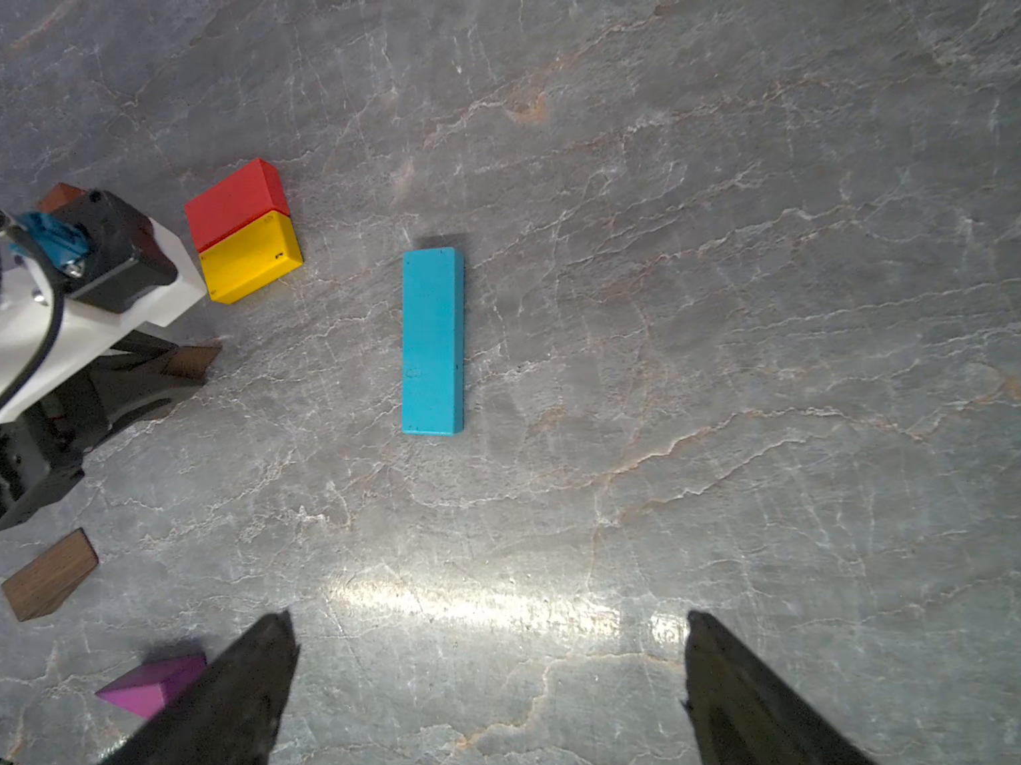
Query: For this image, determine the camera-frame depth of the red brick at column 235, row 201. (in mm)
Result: 259 millimetres
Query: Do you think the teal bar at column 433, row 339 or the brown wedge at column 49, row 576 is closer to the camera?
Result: The teal bar
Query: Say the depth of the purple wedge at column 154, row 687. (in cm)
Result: 26.7 centimetres
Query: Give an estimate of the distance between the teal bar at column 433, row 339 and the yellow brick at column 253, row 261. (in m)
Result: 0.118 metres
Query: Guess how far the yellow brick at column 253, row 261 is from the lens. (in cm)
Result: 25.6 centimetres
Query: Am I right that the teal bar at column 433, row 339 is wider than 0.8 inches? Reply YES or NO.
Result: YES
